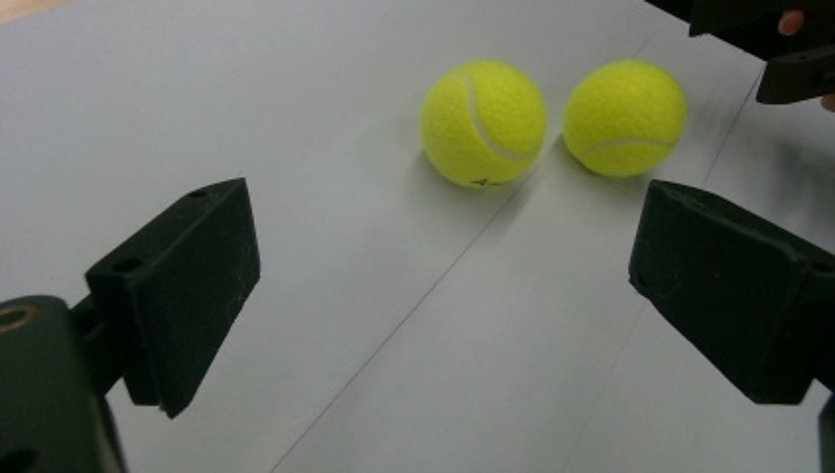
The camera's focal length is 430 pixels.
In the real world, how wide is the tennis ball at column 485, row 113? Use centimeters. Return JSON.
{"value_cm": 6.2}

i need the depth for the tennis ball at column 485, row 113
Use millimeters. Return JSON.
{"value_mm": 201}

